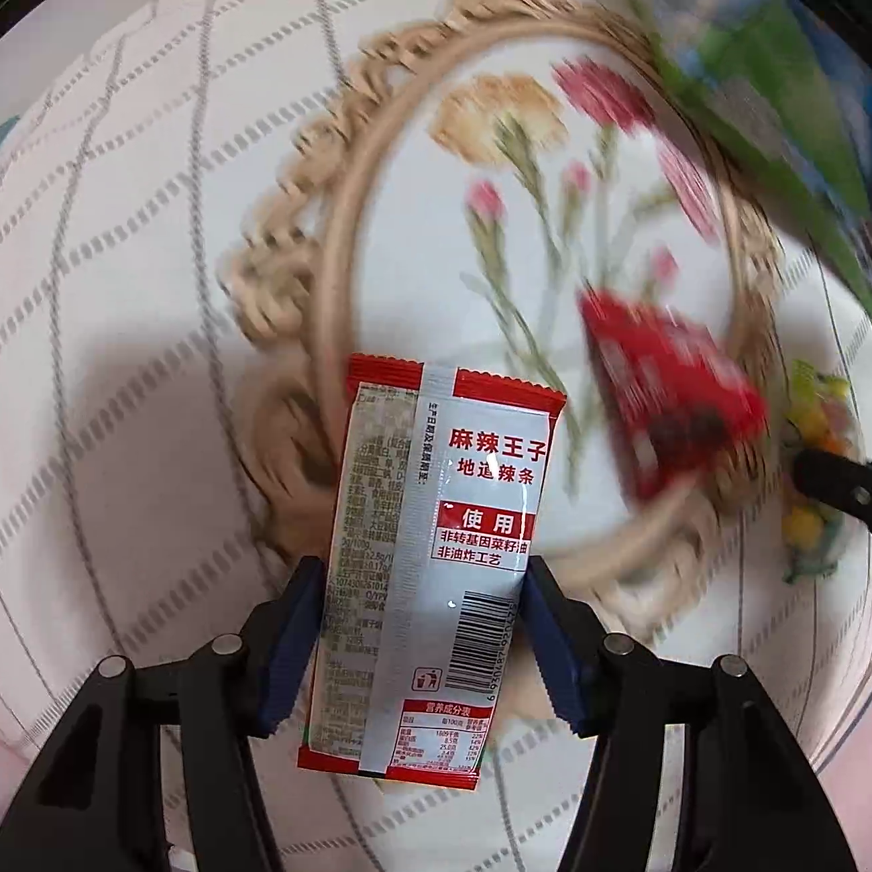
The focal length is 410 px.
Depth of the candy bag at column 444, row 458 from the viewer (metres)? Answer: about 0.106 metres
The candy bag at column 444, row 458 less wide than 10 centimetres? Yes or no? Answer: yes
